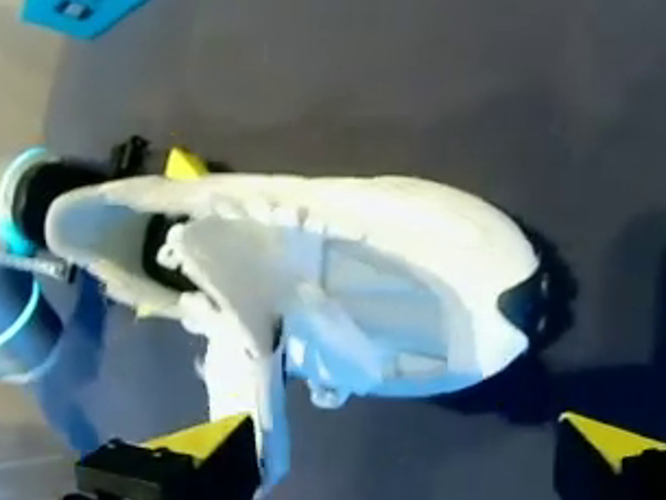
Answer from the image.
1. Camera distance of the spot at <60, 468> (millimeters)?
1547 millimeters
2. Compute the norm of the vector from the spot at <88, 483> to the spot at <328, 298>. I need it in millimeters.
117 millimeters
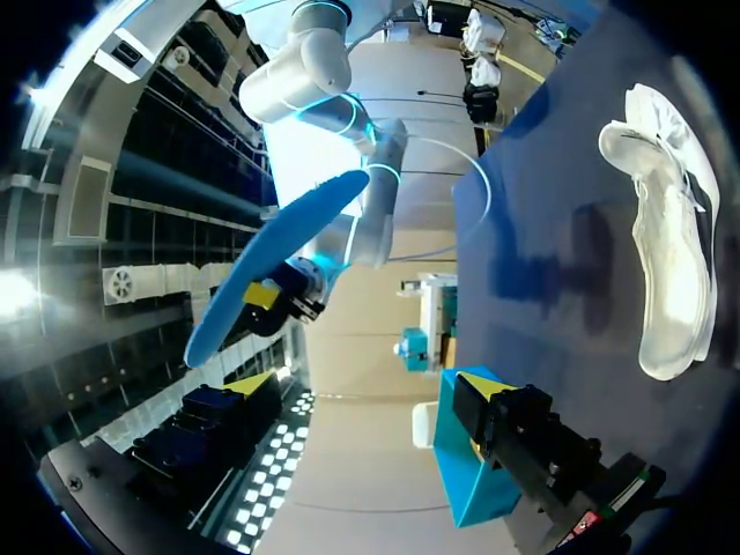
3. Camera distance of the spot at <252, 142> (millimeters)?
4927 millimeters
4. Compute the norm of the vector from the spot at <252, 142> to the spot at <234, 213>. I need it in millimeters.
1943 millimeters
